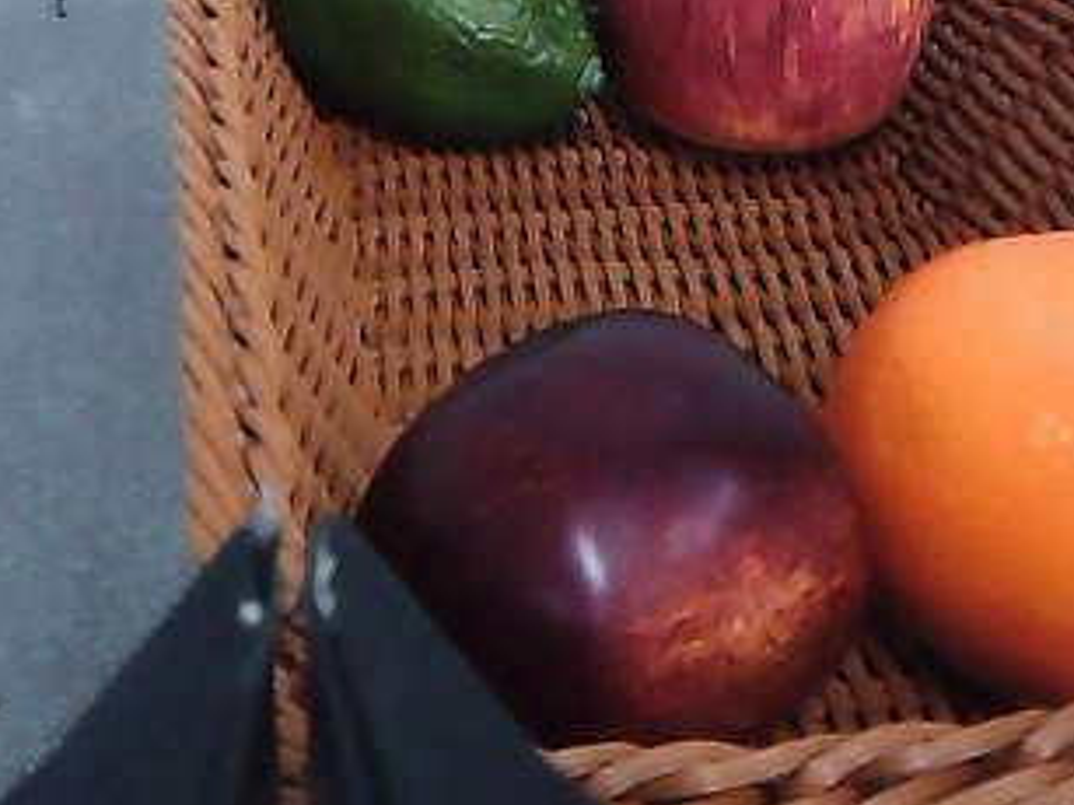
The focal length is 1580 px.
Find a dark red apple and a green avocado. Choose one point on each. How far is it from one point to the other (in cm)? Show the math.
Dark red apple: pixel (617, 512), depth ≈ 19.7 cm
Green avocado: pixel (428, 15), depth ≈ 34.6 cm
Gap in the image plane ≈ 7.9 cm
Depth gap = 34.6 − 19.7 = 14.9 cm
Distance = √(gap in the image plane² + depth gap²) = √(7.9² + 14.9²) = 16.9 cm
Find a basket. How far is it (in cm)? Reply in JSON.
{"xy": [358, 267], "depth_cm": 33.5}
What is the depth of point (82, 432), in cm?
31.2
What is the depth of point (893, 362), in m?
0.231
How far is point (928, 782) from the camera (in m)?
0.166
